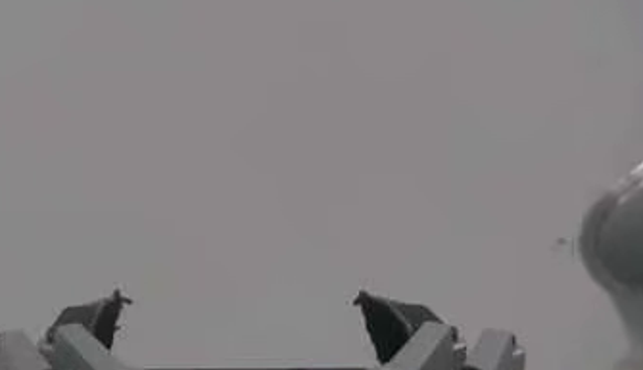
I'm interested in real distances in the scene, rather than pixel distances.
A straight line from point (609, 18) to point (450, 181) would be 7.6 in long.
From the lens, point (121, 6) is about 17.4 in away.
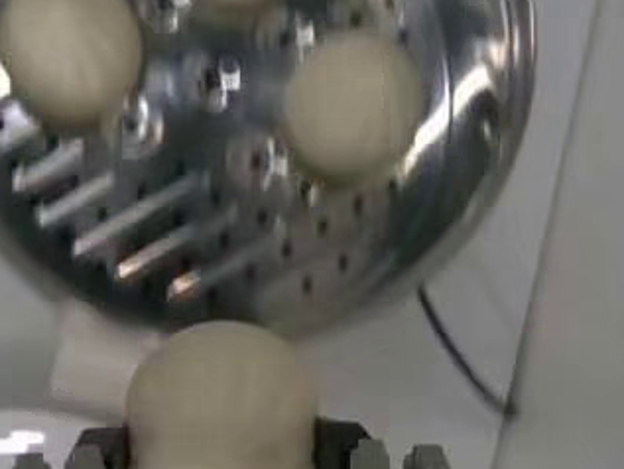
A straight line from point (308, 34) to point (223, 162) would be 3.3 in long.
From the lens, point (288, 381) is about 8.9 in away.
